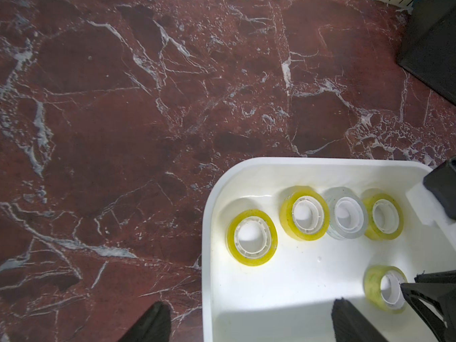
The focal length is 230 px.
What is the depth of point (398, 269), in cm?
24.4
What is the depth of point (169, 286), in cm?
20.2
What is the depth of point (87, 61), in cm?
22.9
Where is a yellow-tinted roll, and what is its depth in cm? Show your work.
Location: (384, 210)
Edge pixels: (383, 193), (385, 239)
Size in the image = √((385 - 383)² + (239 - 193)²) = 46 px
True size ≈ 4.8 cm
Distance from the camera = focal length · true size / size in the image = 230 · 4.8 / 46 = 24.0 cm
